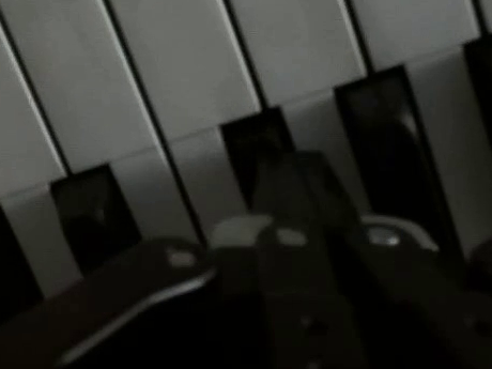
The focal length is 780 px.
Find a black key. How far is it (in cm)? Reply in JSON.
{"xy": [256, 137], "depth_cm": 17.2}
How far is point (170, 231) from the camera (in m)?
0.182
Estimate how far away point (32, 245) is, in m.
0.187
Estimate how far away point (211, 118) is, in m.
0.172
